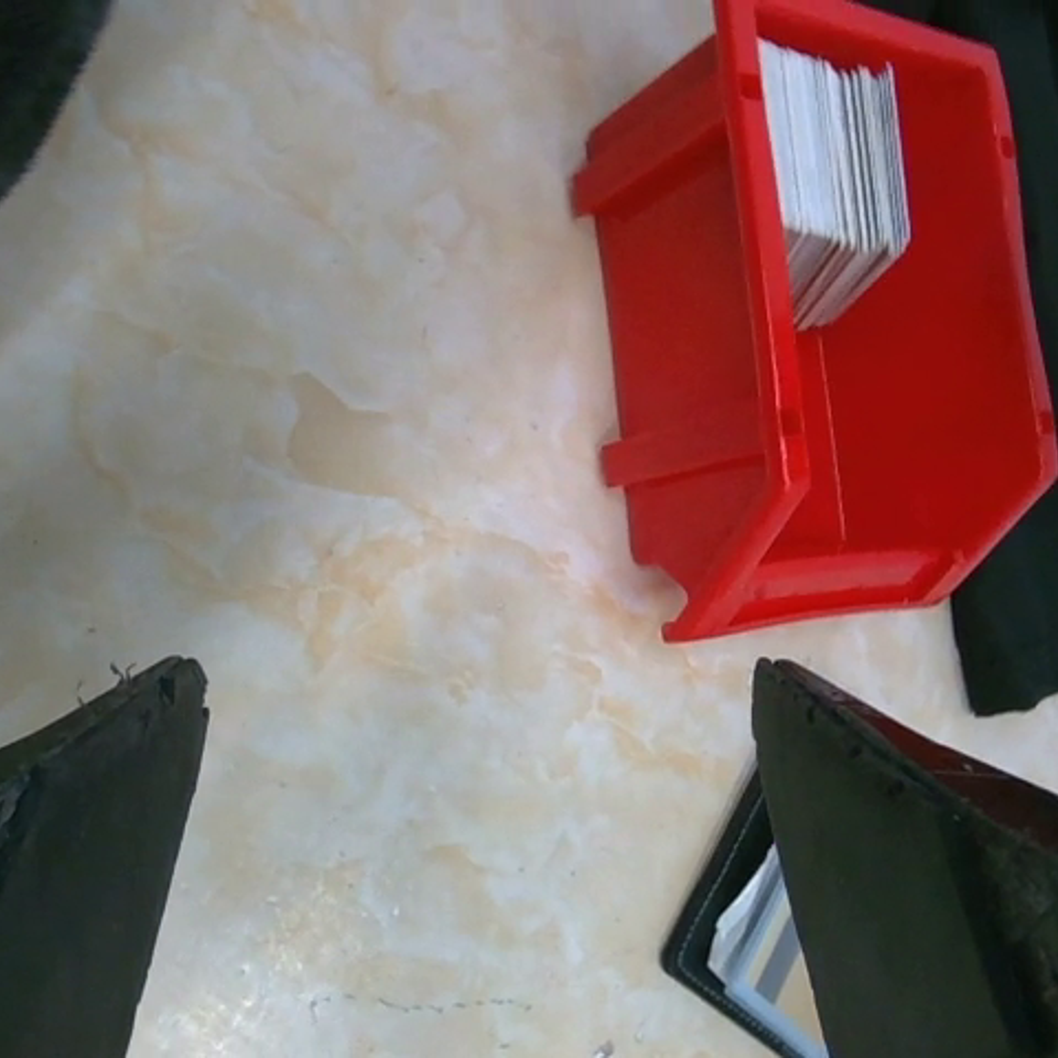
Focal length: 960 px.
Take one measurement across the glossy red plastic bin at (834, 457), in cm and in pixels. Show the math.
Real size: about 12.8 cm
Opposite edges: (610, 333), (1025, 274)
Apparent size = sqrt((1025 - 610)^2 + (333 - 274)^2) = 419 px
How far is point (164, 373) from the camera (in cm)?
24.3
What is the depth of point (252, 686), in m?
0.248
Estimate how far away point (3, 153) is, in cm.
11.5
